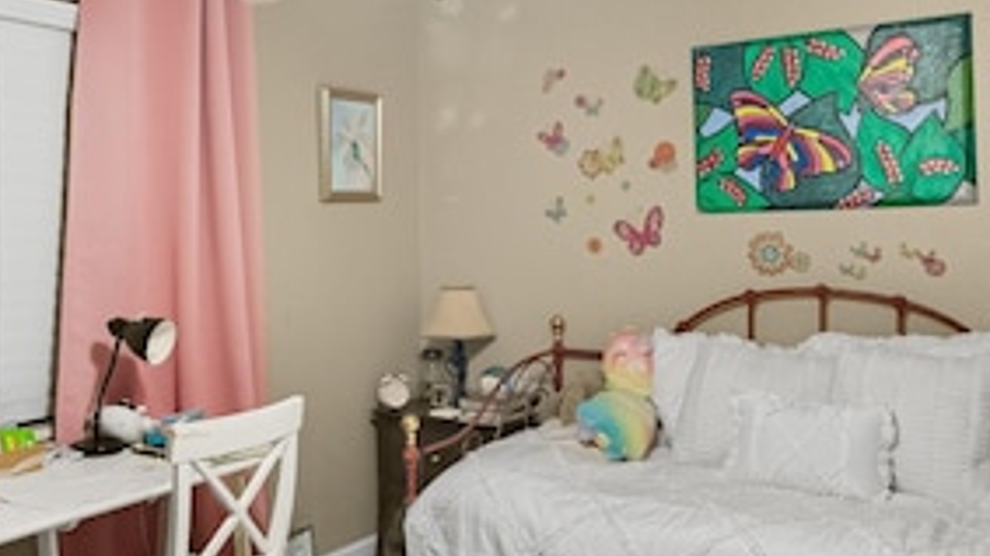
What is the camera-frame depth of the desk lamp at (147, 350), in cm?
289.6
